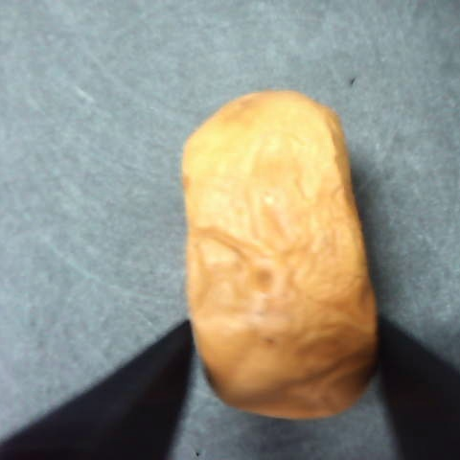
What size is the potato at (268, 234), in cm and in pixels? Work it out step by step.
True span ≈ 8.1 cm
Endpoints: (242, 97), (303, 418)
Span in the image = √((303 - 242)² + (418 - 97)²) = 327 px
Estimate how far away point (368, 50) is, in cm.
16.7
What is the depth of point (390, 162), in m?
0.158
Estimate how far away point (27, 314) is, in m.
0.145
